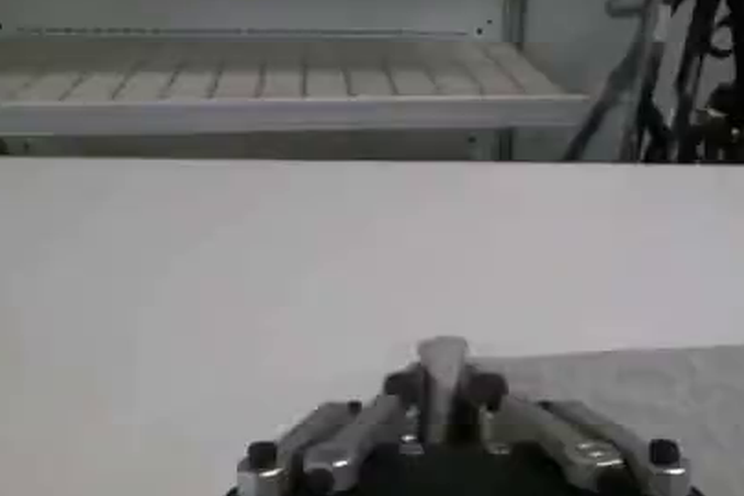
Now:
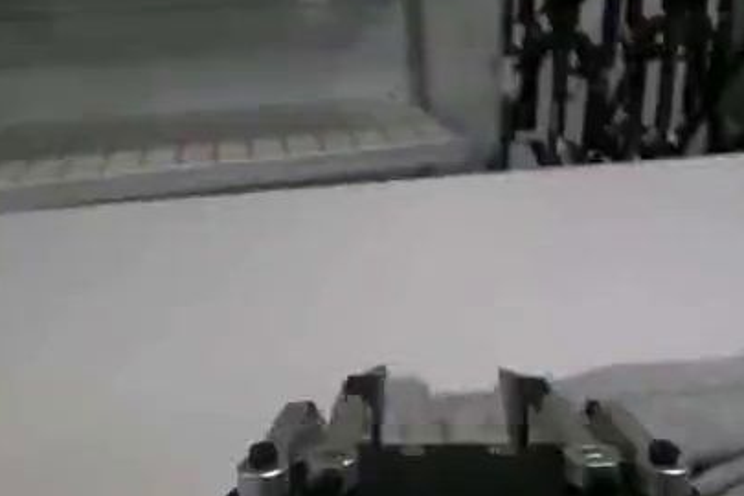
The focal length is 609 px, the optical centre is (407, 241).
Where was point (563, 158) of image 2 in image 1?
[691, 132]
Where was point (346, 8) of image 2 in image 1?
out of view
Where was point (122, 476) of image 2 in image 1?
out of view
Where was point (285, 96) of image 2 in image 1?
[351, 20]
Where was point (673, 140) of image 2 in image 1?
out of view
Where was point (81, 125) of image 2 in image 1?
[105, 35]
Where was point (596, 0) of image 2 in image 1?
out of view
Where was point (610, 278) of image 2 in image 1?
out of view
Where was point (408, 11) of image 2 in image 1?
out of view
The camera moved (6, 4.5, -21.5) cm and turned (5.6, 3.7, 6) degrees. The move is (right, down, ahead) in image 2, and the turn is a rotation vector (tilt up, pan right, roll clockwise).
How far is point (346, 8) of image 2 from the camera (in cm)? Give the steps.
In image 1: out of view, so can't triangulate
Depth ≈ 127.7 cm
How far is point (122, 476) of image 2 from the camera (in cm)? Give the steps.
In image 1: out of view, so can't triangulate
Depth ≈ 27.1 cm
